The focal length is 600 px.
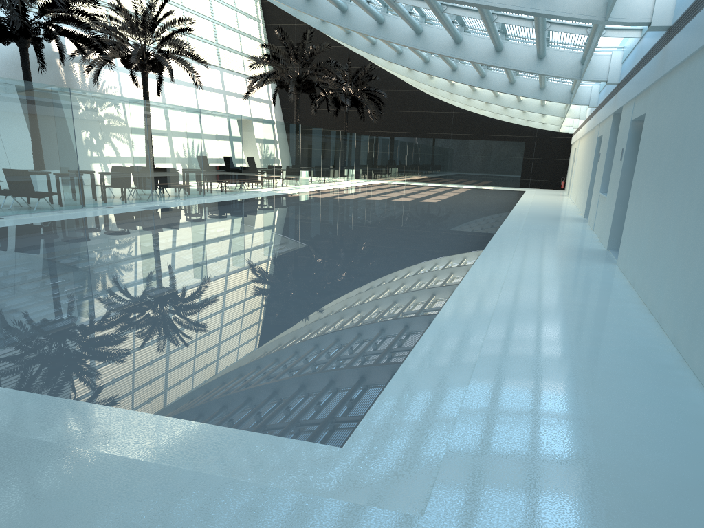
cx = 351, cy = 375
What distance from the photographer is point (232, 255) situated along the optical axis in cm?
925

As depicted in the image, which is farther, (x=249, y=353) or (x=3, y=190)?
(x=3, y=190)

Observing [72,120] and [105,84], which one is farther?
[105,84]

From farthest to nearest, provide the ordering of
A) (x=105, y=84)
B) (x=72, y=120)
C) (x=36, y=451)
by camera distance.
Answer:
(x=105, y=84) → (x=72, y=120) → (x=36, y=451)

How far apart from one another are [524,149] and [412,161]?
6.70m

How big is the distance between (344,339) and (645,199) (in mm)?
5131

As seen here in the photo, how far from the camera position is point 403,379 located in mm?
4382

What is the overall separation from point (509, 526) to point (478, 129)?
38.6 m

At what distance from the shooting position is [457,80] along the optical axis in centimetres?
1960

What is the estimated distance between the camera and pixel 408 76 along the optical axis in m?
25.6

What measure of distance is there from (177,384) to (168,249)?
19.7ft

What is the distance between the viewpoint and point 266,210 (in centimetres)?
1664

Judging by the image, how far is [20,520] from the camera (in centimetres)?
249

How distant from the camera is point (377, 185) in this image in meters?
33.7

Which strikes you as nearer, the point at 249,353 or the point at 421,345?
the point at 249,353

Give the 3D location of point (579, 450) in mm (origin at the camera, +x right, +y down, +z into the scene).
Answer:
(1262, 416, 3318)

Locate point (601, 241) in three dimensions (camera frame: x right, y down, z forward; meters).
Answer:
(5.18, -2.78, 12.46)

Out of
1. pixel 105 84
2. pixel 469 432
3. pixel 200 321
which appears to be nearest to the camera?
pixel 469 432

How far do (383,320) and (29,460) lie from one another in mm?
3671

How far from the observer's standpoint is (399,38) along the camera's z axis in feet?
46.6

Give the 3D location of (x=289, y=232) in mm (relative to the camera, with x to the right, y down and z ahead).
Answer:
(-1261, -2895, 12151)

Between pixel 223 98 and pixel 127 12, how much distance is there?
40.3 feet

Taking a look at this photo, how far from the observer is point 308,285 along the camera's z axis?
7367 millimetres
